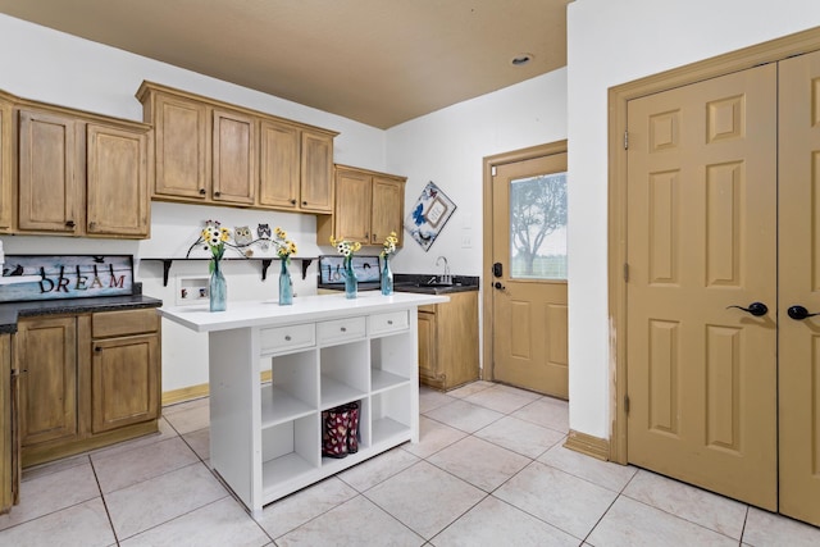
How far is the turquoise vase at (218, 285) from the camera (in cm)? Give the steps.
Opposite edges: (217, 259), (217, 311)
True size ≈ 26.1 cm
Size in the image = 311 - 259 = 52 px
Focal length ≈ 410 px
Distance = focal length · true size / size in the image = 410 · 26.1 / 52 = 205.8 cm
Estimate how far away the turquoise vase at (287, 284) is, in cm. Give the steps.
Opposite edges: (286, 258), (285, 305)
True size ≈ 26.2 cm
Size in the image = √((286 - 285)² + (305 - 258)²) = 47 px
Distance = focal length · true size / size in the image = 410 · 26.2 / 47 = 228.6 cm
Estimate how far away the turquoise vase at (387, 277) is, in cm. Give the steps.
Opposite edges: (387, 255), (387, 295)
True size ≈ 27.5 cm
Size in the image = 295 - 255 = 40 px
Distance = focal length · true size / size in the image = 410 · 27.5 / 40 = 281.9 cm
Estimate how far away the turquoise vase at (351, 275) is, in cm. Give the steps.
Opposite edges: (350, 256), (351, 298)
True size ≈ 27.3 cm
Size in the image = √((351 - 350)² + (298 - 256)²) = 42 px
Distance = focal length · true size / size in the image = 410 · 27.3 / 42 = 266.5 cm
